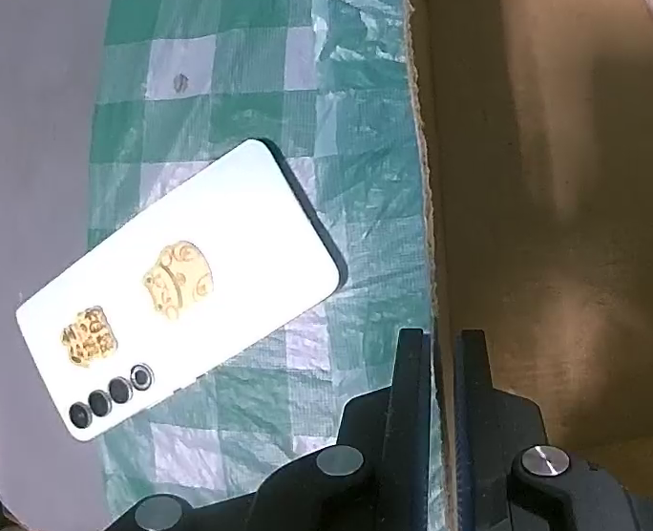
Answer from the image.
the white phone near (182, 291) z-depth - 25.6 cm
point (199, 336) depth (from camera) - 25.4 cm
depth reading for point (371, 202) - 24.2 cm
